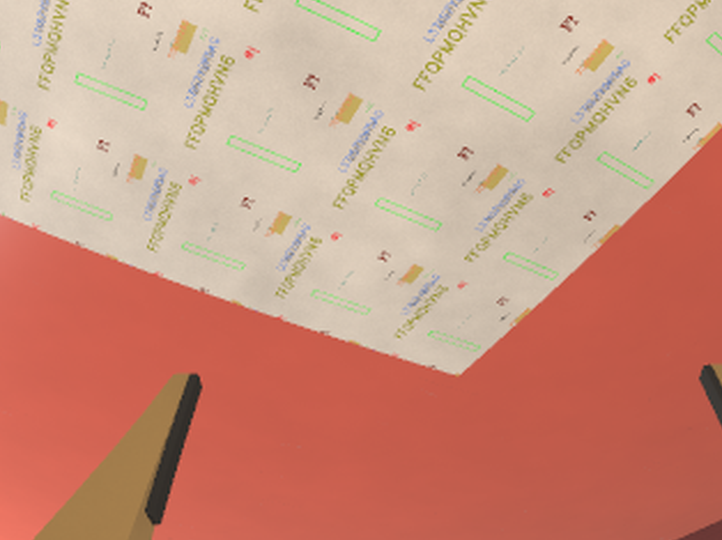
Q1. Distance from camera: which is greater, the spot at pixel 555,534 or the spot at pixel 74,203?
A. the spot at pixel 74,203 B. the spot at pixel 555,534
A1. B

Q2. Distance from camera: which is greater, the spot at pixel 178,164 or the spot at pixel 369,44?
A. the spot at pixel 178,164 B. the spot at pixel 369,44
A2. A

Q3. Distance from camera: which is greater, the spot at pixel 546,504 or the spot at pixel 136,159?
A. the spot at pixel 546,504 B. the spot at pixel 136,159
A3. A

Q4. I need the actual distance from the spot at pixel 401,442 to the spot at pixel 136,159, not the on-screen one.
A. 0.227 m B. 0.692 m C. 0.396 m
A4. A

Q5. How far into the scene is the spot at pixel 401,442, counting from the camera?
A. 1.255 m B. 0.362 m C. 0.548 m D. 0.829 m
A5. B

